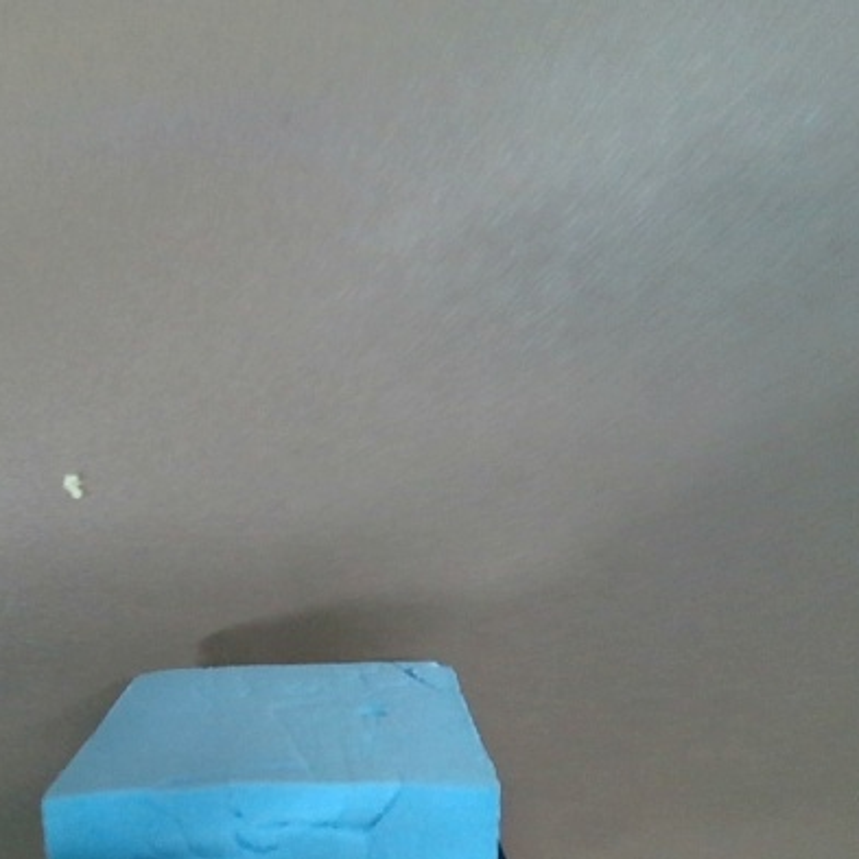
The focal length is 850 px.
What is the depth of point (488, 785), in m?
0.108
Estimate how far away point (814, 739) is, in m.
0.187
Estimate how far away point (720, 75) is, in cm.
16.9
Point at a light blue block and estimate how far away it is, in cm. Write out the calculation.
Location: (269, 836)
Edges: (49, 855), (495, 855)
Apparent size = 495 − 49 = 446 px
True size ≈ 5.7 cm
Depth = focal length × true size ÷ apparent size = 850 × 5.7 ÷ 446 = 10.9 cm
